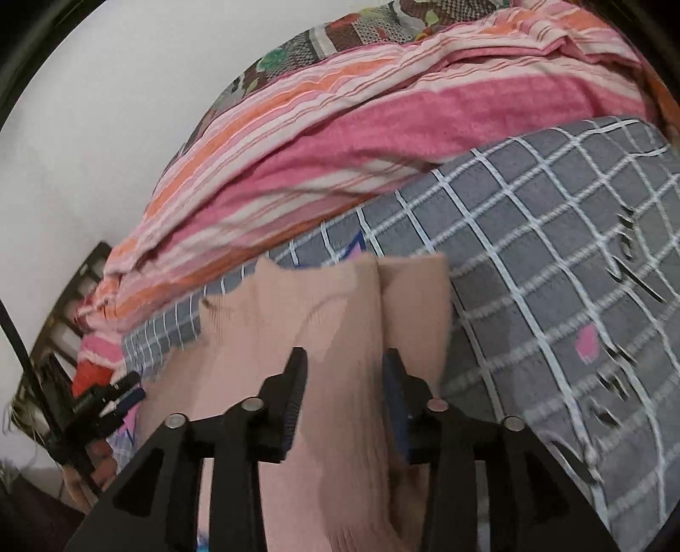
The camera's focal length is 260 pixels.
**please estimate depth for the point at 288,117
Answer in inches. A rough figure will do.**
9 inches

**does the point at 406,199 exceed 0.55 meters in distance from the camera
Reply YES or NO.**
NO

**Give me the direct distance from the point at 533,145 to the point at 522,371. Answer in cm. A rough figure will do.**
18 centimeters

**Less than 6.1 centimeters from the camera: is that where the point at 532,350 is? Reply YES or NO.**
NO

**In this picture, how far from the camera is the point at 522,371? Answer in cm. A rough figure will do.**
12 centimeters

